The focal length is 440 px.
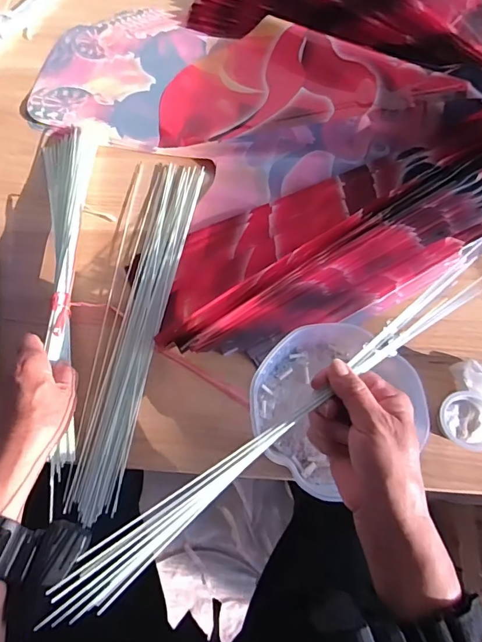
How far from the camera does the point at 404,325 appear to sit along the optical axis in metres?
0.382

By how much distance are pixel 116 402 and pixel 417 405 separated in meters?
0.296

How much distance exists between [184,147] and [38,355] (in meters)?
0.328

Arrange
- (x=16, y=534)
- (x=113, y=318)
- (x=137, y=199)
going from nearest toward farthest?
1. (x=16, y=534)
2. (x=113, y=318)
3. (x=137, y=199)

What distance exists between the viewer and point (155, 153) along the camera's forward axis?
556 millimetres

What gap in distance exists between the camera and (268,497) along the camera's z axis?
0.909 metres

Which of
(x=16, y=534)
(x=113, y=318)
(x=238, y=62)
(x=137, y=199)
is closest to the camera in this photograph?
(x=16, y=534)

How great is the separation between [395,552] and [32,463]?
0.271m

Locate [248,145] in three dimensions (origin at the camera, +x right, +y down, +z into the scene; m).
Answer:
(0.008, -0.224, 0.557)

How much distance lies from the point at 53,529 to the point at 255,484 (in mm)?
631

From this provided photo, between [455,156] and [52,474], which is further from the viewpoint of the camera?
[455,156]

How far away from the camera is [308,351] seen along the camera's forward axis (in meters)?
0.492

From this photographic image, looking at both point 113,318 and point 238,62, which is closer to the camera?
point 113,318

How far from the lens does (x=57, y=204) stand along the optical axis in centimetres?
50.4

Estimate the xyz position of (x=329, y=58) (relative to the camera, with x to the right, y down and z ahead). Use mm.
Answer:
(111, -334, 563)

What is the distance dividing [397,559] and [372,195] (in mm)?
366

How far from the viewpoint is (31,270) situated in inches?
19.69

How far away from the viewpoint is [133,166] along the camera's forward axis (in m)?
0.551

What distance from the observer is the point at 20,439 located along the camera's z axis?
0.339 metres

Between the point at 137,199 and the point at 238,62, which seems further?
the point at 238,62

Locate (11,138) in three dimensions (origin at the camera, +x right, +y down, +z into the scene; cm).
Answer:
(-30.5, -24.4, 55.1)

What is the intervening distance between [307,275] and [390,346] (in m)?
0.132

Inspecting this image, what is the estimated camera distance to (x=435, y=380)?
0.472 meters
